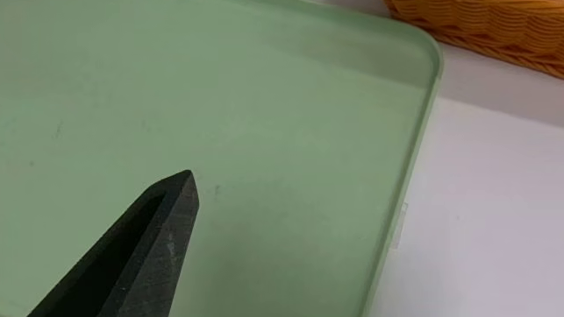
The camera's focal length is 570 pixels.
Query: Need depth of the spot at <547, 244> from the camera. Answer in cm. Write numbers in words.
Result: Thirty-one centimetres.
Query: Note to self: check how much farther the spot at <352, 52> is from the camera than the spot at <442, 186>. Answer in cm. Write numbers in words.
Result: Six centimetres.
Query: Of the spot at <19, 256> and the spot at <554, 306>, which lies nearer to the camera?
Result: The spot at <554, 306>.
Query: Estimate depth: the spot at <509, 40>. Answer in cm. Write numbers in words.
Result: Thirty-six centimetres.
Query: Camera distance of the spot at <317, 80> in cm? Write numbers in words.
Result: Thirty-nine centimetres.
Query: I'd like to know the distance between the spot at <509, 40> and the spot at <19, 256>. Answer in cm. Write numbers in words.
Result: Thirty-two centimetres.
Query: The spot at <352, 52> to the spot at <547, 244>, how far in cm? Write numbers in words.
Result: Eighteen centimetres.
